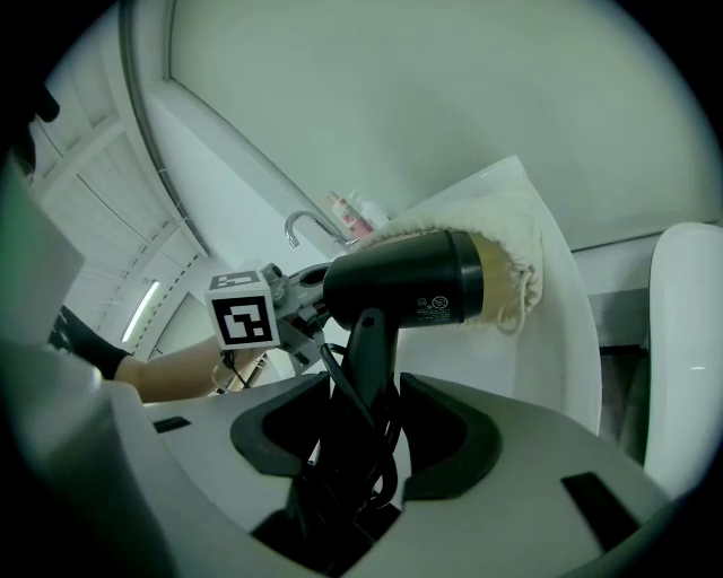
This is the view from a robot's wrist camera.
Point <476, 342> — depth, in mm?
148

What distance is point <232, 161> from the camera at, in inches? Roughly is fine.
23

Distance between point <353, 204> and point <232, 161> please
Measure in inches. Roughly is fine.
29

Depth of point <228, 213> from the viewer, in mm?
999

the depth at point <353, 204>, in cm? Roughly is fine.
41

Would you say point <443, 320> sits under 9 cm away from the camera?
nope

